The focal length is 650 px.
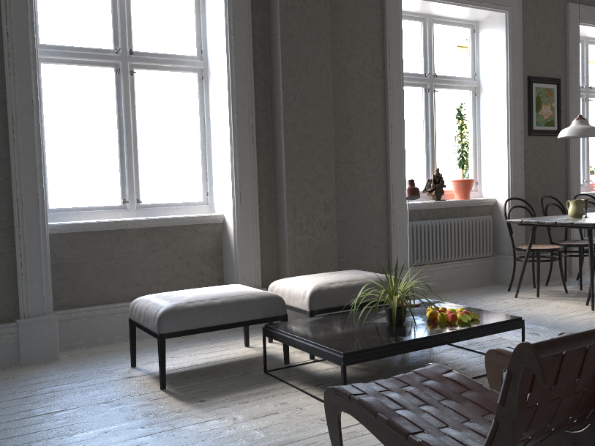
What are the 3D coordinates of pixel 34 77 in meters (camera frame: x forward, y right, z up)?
(4.25, -1.71, 0.94)

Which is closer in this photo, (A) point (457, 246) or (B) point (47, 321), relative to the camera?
(B) point (47, 321)

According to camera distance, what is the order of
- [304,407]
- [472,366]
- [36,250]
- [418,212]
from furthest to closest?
[418,212] → [36,250] → [472,366] → [304,407]

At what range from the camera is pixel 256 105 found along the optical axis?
5.10 metres

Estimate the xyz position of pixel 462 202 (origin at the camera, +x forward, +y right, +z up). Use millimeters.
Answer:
(6490, 1665, 206)

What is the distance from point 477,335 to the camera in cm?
362

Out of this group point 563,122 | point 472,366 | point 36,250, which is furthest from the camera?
point 563,122

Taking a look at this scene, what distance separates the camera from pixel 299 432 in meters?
2.94

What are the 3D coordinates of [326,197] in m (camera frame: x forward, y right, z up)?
(5.23, 0.24, 0.21)

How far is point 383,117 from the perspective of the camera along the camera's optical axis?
5.74 meters

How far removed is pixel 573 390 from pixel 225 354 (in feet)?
9.30

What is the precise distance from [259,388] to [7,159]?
2.20 meters

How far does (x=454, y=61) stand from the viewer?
11.5 m

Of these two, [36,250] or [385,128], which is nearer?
[36,250]

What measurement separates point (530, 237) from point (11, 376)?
4.40 metres

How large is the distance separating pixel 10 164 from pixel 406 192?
8.34 feet

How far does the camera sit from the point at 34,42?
13.9 feet

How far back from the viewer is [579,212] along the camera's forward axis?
5792 mm

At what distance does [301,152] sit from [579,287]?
3.27 meters

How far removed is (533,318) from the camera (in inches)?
200

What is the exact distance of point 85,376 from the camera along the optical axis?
3978 mm

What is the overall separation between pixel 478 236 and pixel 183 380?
379 centimetres
